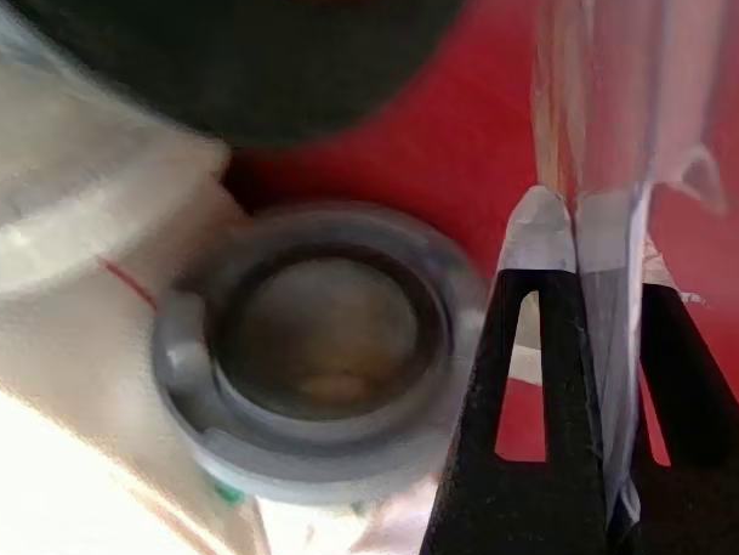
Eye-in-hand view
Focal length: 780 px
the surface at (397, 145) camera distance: 25.2 centimeters
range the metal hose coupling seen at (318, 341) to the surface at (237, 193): 7.7 centimeters
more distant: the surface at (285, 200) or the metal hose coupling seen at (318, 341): The surface at (285, 200)
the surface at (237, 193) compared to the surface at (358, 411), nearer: The surface at (358, 411)
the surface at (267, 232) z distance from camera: 24.8 centimeters
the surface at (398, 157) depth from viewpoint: 25.5 centimeters
